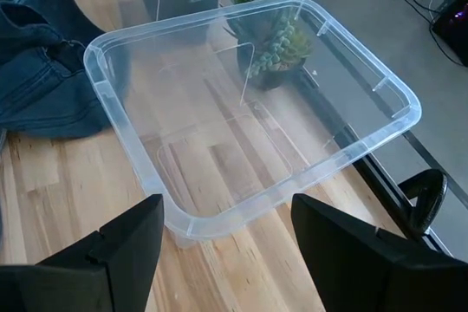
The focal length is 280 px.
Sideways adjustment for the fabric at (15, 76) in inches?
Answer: 8.6 inches to the left
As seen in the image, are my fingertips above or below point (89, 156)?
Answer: below
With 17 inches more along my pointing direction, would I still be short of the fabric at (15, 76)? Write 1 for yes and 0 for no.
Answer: 0
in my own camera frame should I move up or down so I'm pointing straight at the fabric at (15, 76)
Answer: up
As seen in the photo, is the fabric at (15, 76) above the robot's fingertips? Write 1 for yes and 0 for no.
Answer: 1
